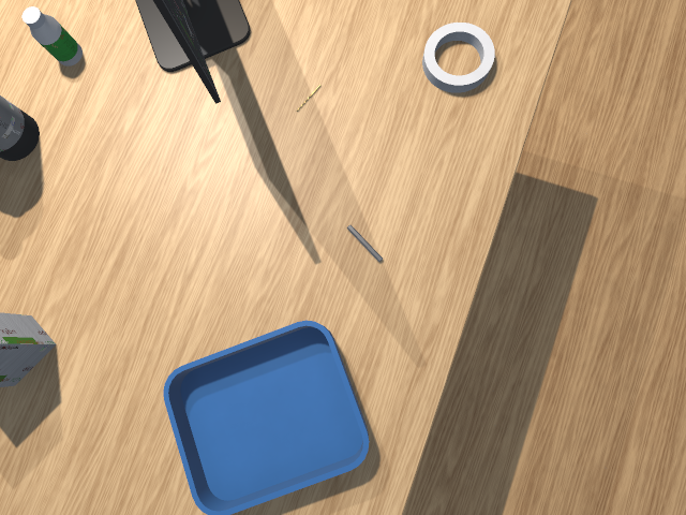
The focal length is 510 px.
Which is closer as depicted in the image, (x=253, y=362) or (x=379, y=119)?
(x=253, y=362)

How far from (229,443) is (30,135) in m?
0.605

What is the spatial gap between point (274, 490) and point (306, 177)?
1.524 feet

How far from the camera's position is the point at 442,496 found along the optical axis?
130.6 centimetres

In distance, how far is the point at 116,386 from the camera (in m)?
0.761

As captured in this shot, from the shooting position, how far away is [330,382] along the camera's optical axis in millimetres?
748

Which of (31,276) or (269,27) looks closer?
(31,276)

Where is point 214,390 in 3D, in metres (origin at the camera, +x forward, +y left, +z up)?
(0.752, 0.194, -0.200)

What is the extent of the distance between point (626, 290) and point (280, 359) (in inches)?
41.22

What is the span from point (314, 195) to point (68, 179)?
42.0 cm

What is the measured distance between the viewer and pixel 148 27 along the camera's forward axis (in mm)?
858

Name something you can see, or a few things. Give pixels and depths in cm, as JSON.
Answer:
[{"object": "bin", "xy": [265, 418], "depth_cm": 74.2}, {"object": "bottle", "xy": [53, 37], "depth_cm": 79.1}]

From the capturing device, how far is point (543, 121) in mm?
1471

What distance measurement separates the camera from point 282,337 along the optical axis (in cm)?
76.2

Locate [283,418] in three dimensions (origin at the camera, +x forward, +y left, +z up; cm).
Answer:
(74.1, 8.9, -23.8)

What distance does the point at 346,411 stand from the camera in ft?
2.427

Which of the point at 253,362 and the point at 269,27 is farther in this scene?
the point at 269,27

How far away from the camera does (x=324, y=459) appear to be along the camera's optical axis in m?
0.729
